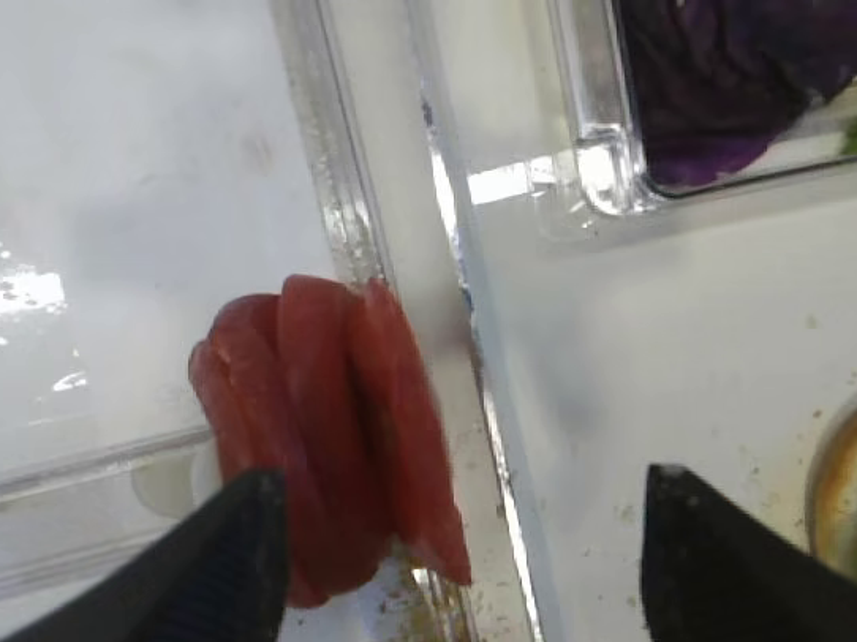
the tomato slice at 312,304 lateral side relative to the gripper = Left
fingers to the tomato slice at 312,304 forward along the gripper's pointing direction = 3.4 in
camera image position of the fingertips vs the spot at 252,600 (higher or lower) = Higher
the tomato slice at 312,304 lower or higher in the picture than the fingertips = Higher
